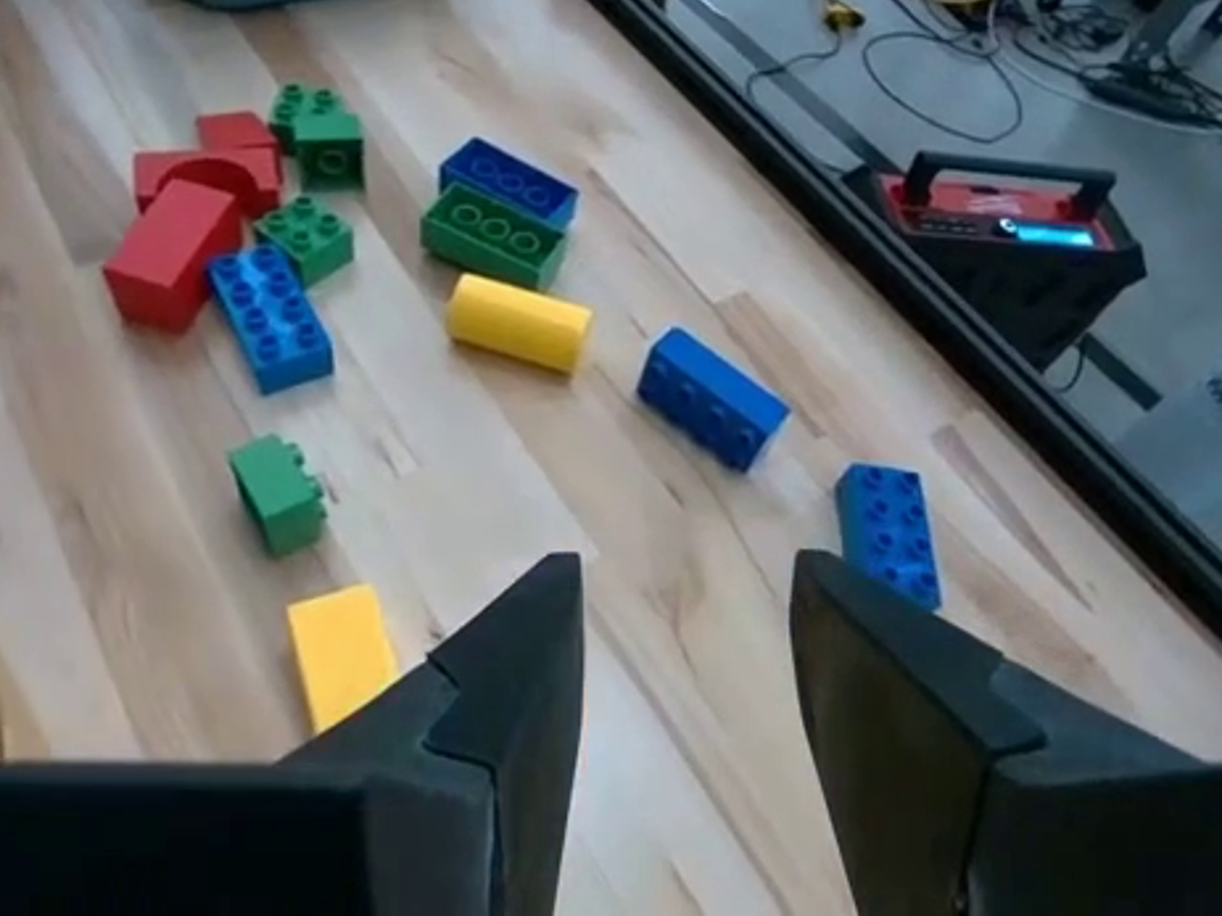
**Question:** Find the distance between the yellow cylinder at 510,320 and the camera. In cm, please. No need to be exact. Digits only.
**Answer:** 38

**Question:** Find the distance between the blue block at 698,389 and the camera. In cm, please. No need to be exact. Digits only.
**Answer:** 37

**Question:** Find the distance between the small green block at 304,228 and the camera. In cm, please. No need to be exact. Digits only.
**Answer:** 39

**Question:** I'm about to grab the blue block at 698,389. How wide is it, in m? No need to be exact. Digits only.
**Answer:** 0.03

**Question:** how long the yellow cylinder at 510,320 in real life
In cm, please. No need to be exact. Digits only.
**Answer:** 6

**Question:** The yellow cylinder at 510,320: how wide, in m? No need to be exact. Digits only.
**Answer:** 0.03

